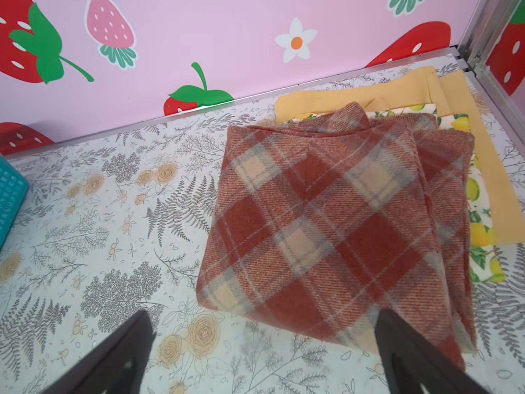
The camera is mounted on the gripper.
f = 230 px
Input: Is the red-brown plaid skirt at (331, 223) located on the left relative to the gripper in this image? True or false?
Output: false
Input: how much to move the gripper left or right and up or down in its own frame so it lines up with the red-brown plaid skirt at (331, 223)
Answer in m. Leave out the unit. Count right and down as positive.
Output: (0.065, 0.035)
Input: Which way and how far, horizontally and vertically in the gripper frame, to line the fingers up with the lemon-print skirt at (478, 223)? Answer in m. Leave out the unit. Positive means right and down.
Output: (0.196, 0.031)
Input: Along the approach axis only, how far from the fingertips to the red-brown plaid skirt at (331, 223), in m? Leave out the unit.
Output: 0.119
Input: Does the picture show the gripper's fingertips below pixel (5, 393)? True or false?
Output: false
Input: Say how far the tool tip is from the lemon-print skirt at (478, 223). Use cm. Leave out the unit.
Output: 22.8
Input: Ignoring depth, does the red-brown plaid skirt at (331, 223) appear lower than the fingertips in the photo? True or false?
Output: false
